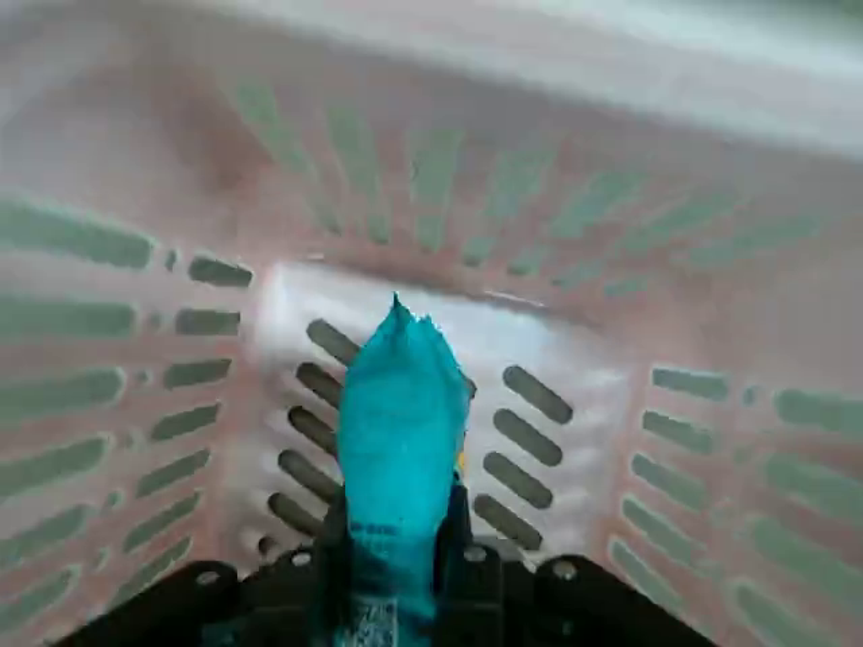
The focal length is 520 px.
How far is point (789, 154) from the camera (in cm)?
6.9
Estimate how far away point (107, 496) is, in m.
0.136
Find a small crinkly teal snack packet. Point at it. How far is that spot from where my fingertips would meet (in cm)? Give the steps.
Where the fingertips would meet: pixel (404, 508), depth ≈ 15.6 cm
Small crinkly teal snack packet: pixel (402, 411), depth ≈ 12.5 cm
Forward = object depth − fingertip depth = 12.5 − 15.6 = -3.1 cm
Right of the fingertips ≈ 0.1 cm
Down from the fingertips ≈ -3.4 cm
Distance = √(forward² + right² + down²) = √((-3.1)² + 0.1² + (-3.4)²) = 4.6 cm
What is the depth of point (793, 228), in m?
0.091
